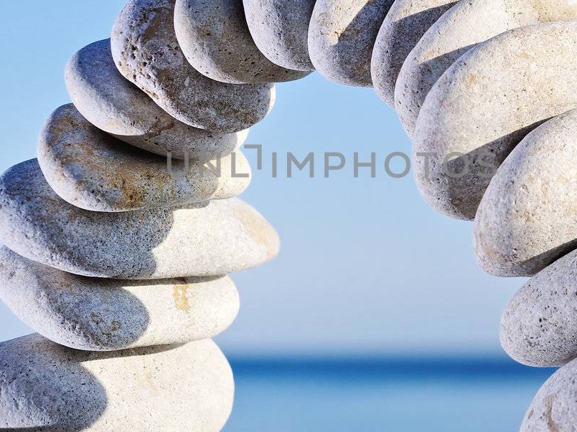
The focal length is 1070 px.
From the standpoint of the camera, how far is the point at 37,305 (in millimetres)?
4728

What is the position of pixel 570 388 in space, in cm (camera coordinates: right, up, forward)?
(62, -38, 233)

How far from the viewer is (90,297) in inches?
185

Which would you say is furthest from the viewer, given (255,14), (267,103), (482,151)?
(267,103)

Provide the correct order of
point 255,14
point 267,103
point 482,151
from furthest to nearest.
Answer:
point 267,103, point 255,14, point 482,151

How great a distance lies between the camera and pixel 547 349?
256cm

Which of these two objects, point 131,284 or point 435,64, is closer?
point 435,64

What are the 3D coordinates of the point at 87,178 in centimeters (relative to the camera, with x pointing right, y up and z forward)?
(-82, 16, 440)

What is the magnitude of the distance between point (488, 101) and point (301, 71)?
1.31m

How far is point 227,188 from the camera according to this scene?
4.91 metres

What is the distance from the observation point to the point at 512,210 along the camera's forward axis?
2.48 meters

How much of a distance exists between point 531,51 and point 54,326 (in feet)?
9.07

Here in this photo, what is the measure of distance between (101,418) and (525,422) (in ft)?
8.84

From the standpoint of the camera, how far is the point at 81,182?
4.39 metres

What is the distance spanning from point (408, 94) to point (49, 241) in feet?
7.00

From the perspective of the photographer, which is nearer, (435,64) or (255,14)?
(435,64)

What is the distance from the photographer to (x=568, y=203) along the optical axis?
2459mm

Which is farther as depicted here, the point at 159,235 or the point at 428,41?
the point at 159,235

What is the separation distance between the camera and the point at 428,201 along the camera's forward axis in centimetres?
292

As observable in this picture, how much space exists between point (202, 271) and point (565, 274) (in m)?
2.65

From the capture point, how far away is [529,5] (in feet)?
9.49

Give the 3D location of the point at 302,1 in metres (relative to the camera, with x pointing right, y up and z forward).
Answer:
(0.05, 0.70, 3.44)

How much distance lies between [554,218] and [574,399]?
1.40 ft
